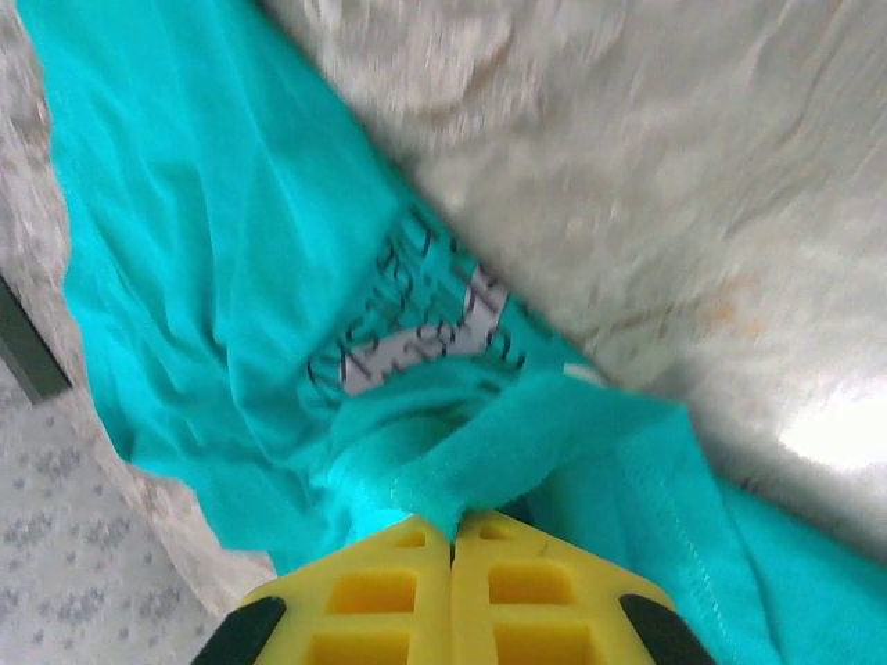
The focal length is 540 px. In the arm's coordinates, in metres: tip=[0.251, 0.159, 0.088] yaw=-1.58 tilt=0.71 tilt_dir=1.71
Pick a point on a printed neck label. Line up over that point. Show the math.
Printed neck label: pixel (417, 326)
Spot straight below the gripper: (545, 442)
Error right in the image ~ -0.067 m
Error up in the image ~ -0.011 m (as if seen from straight overhead; perspective puts the point's pixel above the landing spot)
Image right, in the arm's axes = (cos(yaw), sin(yaw)) = (cos(-1.58), sin(-1.58)) = (-0.009, -1.000)
Image up, in the arm's axes = (-sin(yaw), cos(yaw)) = (1.000, -0.009)
Move = error right * image right + error up * image up = -0.067 * (-0.009, -1.000) + (-0.011) * (1.000, -0.009) = (-0.010, 0.067) m
Target = tip + move = (0.251, 0.159) + (-0.010, 0.067) = (0.241, 0.226) m
Length of the move = sqrt((-0.010)**2 + 0.067**2) = 0.068 m
Lined up to begin with (within 0.02 m)? 0.068 >= 0.02, so no
